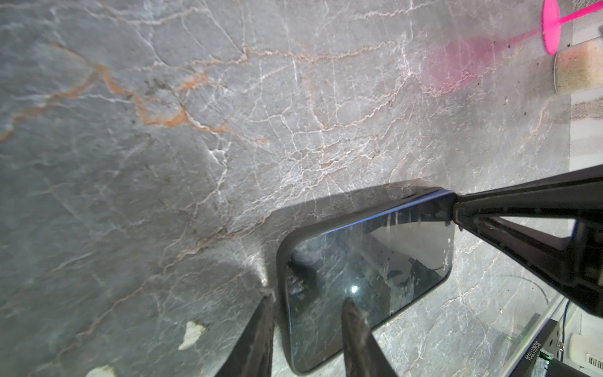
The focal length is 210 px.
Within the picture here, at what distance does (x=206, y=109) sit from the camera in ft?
0.294

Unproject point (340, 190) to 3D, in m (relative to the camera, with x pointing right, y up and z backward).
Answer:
(0.019, -0.002, -0.127)

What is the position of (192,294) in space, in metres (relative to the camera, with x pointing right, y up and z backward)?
(-0.050, -0.043, -0.090)

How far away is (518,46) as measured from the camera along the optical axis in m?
0.248

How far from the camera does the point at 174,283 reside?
0.086 m

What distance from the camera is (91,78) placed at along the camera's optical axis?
0.072m

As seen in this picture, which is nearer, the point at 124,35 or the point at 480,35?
the point at 124,35

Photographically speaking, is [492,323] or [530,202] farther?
[492,323]

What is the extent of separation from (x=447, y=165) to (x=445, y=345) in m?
0.154

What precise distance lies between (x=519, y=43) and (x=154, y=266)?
400 millimetres

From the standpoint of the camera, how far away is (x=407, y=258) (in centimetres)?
14.1

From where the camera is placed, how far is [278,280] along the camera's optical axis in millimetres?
102

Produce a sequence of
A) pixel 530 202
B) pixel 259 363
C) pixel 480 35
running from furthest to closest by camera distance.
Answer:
1. pixel 480 35
2. pixel 530 202
3. pixel 259 363

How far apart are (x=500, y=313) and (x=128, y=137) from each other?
1.242 ft

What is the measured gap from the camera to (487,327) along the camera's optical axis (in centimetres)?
23.6

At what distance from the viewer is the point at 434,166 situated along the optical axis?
0.570ft

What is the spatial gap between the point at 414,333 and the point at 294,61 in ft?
0.666

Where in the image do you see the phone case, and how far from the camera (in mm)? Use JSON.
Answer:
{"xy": [283, 261], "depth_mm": 97}
